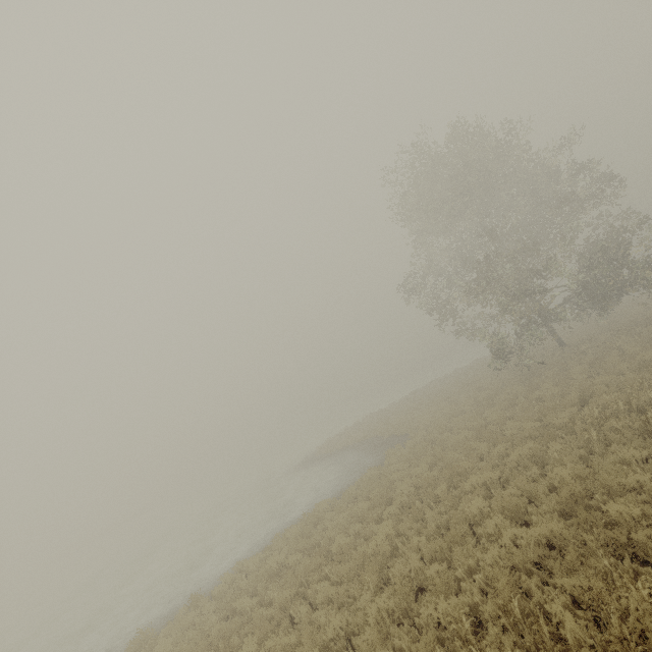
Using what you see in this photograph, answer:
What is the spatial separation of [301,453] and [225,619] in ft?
97.3

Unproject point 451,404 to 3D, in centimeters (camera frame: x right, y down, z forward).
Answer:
(855, 537, 2216)

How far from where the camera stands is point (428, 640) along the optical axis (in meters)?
5.65

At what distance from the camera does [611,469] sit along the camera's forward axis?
7.93 metres

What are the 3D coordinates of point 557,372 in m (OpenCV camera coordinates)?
(12.74, 2.55, 17.92)

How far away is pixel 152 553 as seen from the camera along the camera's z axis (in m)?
25.4

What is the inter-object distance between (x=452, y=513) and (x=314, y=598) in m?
4.37

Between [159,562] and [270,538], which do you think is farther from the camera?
[159,562]

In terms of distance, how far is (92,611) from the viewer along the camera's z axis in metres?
18.6

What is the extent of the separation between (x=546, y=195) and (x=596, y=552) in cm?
2305

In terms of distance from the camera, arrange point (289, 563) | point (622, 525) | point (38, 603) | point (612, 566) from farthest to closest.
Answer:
point (38, 603), point (289, 563), point (622, 525), point (612, 566)

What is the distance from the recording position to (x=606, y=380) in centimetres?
1375

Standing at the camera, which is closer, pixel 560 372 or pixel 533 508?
pixel 533 508

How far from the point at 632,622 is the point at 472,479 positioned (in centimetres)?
590

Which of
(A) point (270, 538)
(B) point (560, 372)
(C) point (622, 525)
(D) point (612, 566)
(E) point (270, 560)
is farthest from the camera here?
(B) point (560, 372)

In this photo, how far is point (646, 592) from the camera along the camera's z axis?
15.1 ft

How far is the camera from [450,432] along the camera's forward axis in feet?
58.3

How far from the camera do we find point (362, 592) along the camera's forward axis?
7.84m

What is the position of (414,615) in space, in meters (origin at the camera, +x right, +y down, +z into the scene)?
(1.82, 6.00, 6.75)

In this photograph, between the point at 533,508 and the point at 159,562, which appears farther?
the point at 159,562

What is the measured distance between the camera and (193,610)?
11.4 metres
